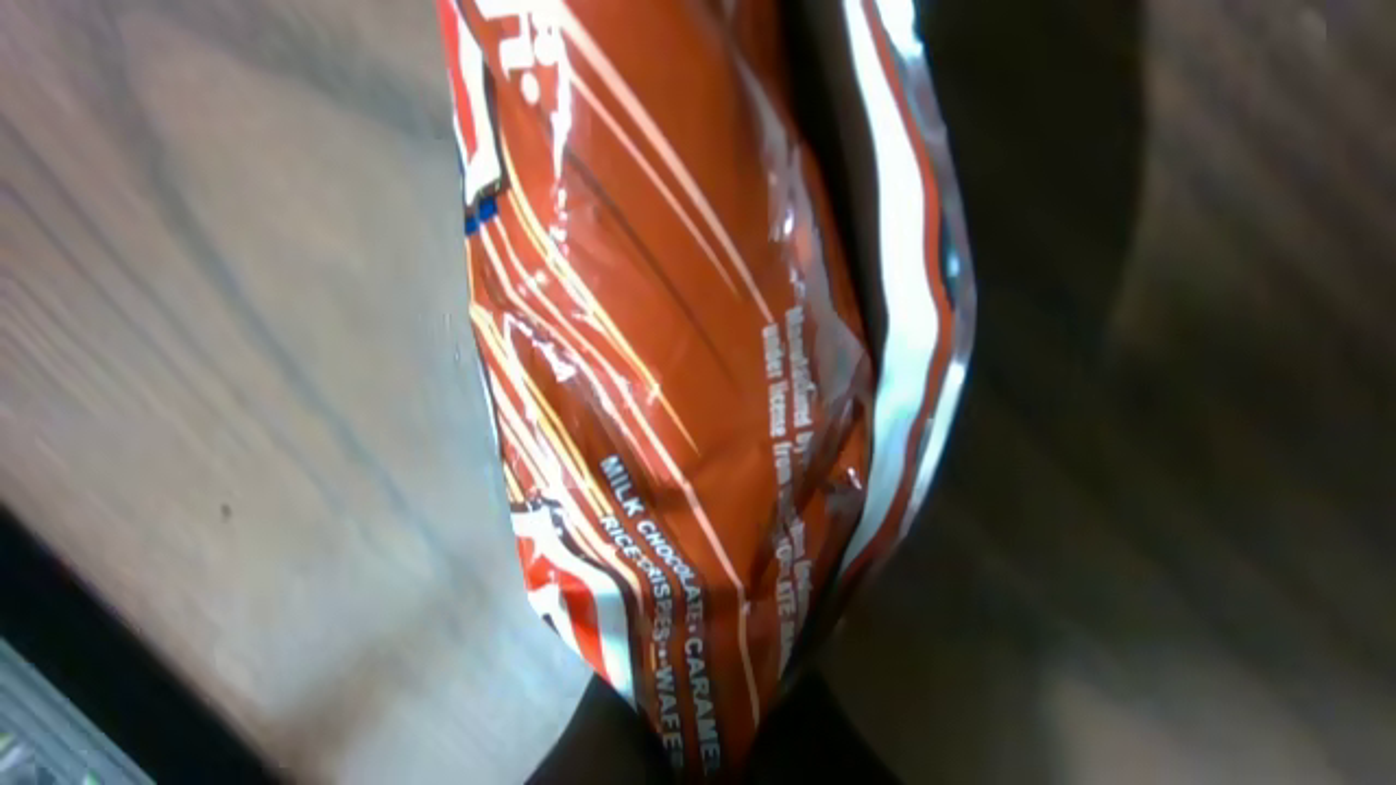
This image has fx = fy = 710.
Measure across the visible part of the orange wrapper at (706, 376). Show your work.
True span ≈ 4.7 cm
Edge pixels: (489, 398), (966, 350)
Apparent span = √((966 - 489)² + (398 - 350)²) = 479 px
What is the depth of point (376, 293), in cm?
10.9
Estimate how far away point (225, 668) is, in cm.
17.8
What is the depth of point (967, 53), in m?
0.067
